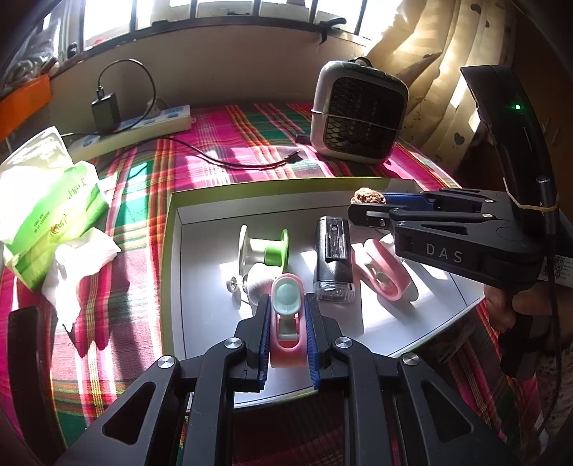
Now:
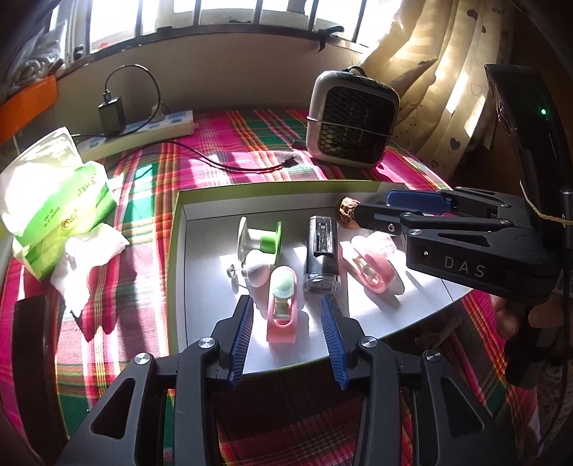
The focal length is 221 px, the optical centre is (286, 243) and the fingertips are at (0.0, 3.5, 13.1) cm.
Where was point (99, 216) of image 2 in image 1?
[90, 220]
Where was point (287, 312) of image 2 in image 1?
[295, 330]
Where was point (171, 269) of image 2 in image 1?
[165, 278]
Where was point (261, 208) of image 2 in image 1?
[265, 208]
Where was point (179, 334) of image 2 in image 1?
[177, 352]
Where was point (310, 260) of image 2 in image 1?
[321, 266]
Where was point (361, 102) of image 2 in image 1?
[369, 94]
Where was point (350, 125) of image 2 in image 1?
[357, 118]
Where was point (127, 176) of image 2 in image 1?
[120, 176]
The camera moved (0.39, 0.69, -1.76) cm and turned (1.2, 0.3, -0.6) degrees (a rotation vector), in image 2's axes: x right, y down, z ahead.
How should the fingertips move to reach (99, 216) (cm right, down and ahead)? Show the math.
In image 1: (90, 220)
Lens distortion: too large to triangulate
Estimated depth ~ 16.6 cm
Right of the camera ~ -19.4 cm
Down from the camera ~ -2.8 cm
Offset = (right, down, depth) - fingertips = (-19.4, -2.8, 16.6) - (0.0, 3.5, 13.1) = (-19.4, -6.3, 3.5) cm
Would the fingertips close on that exact spot? no
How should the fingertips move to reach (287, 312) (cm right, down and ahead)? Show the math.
In image 1: (295, 330)
Lens distortion: too large to triangulate
Estimated depth ~ 12.9 cm
Right of the camera = (x - centre x) * depth / focal length = (287 - 286) * 12.9 / 221 = 0.1 cm
Down from the camera = (y - centre y) * depth / focal length = (312 - 243) * 12.9 / 221 = 4.0 cm
Offset = (right, down, depth) - fingertips = (0.1, 4.0, 12.9) - (0.0, 3.5, 13.1) = (0.1, 0.5, -0.2) cm
Would the fingertips close on that exact spot? yes
